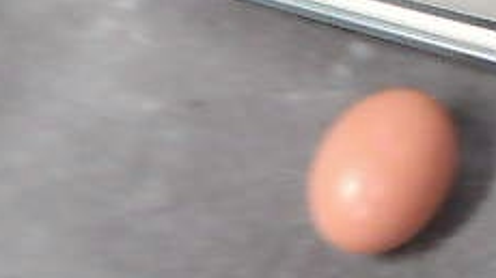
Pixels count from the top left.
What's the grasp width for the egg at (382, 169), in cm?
approx. 4.4 centimeters
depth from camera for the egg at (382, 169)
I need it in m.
approx. 0.311 meters
